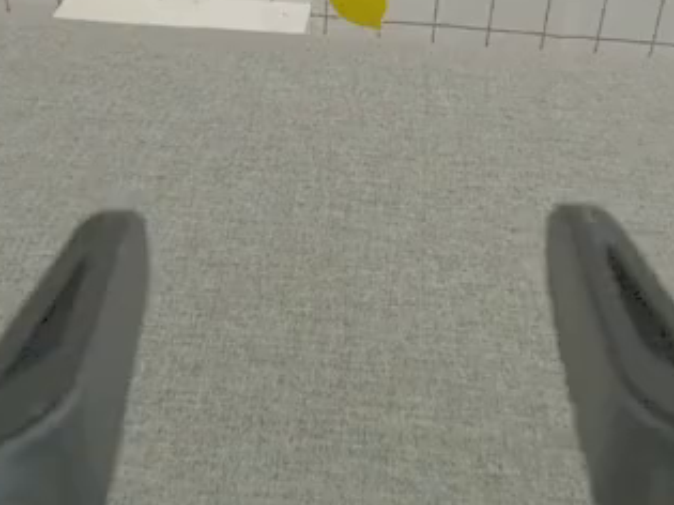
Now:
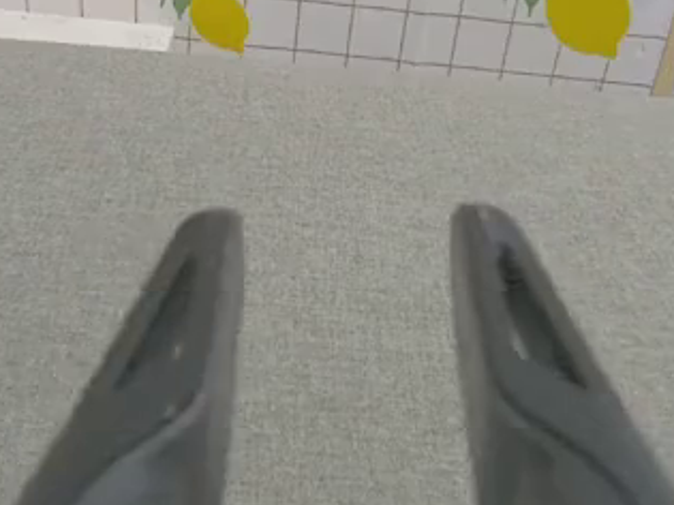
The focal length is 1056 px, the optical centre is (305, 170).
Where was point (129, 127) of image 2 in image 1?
[307, 121]
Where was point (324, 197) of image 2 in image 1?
[524, 198]
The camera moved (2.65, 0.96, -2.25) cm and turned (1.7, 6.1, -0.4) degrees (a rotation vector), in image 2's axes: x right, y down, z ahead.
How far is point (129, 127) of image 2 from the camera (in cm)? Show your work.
In image 1: (307, 121)
Lens distortion: small
Without the rotation = (307, 121) rotated by (-1.7, -6.1, 0.4) degrees = (194, 152)
Disparity in x = 194 - 129 = 65 px
Pixels from centre = 194 - 305 = -111 px
Depth = (focal length * move right - pixels from centre * move ahead) / disparity = (1056 * 2.65 - (-111) * (-2.25)) / 65 = (2798.4 - 249.75) / 65 = 2548.65 / 65 = 39.2 cm
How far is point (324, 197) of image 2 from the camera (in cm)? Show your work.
In image 1: (524, 198)
Lens distortion: small
Without the rotation = (524, 198) rotated by (-1.7, -6.1, 0.4) degrees = (409, 230)
Disparity in x = 409 - 324 = 85 px
Pixels from centre = 409 - 305 = 104 px
Depth = (focal length * move right - pixels from centre * move ahead) / disparity = (1056 * 2.65 - 104 * (-2.25)) / 85 = (2798.4 - (-234)) / 85 = 3032.4 / 85 = 35.7 cm
